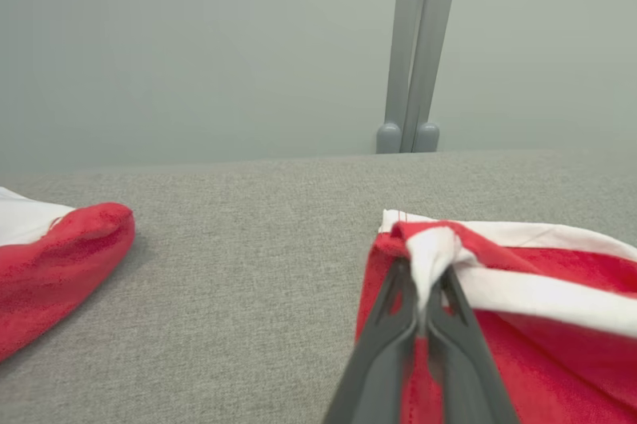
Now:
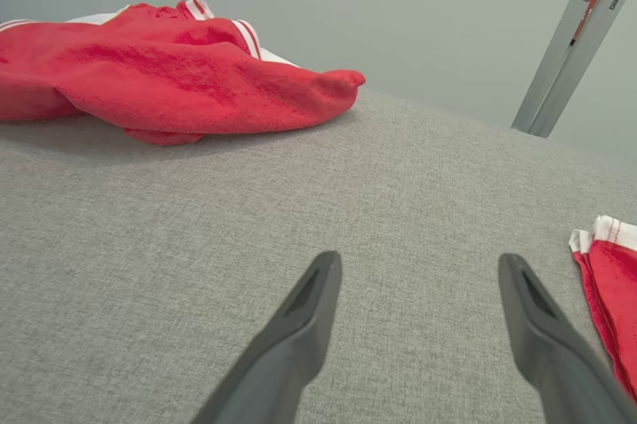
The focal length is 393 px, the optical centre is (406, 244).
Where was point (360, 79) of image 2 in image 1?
[121, 213]
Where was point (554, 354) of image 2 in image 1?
on the gripper
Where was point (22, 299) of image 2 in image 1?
out of view
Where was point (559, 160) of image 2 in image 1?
[444, 195]
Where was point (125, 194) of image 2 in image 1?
out of view
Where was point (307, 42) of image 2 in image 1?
[101, 97]
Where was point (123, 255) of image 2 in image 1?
out of view
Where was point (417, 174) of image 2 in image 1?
[254, 328]
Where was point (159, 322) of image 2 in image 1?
out of view
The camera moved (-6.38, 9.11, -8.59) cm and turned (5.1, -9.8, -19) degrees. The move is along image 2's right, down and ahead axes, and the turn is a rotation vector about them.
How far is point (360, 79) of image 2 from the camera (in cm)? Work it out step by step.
Match in image 1: (121, 213)
Lens distortion: small
Without the rotation = (121, 213) rotated by (-5.1, 9.8, 19) degrees = (231, 178)
Disparity in x = 231 - 360 = -129 px
Pixels from centre = 231 - 406 = -175 px
Depth = (focal length * move right - pixels from centre * move ahead) / disparity = (393 * (-6.38) - (-175) * (-8.59)) / (-129) = (-2507.34 - 1503.25) / (-129) = -4010.59 / (-129) = 31.1 cm
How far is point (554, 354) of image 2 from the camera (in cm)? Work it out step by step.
Match in image 1: it moves with the camera, so can't triangulate
Depth ≈ 7.5 cm
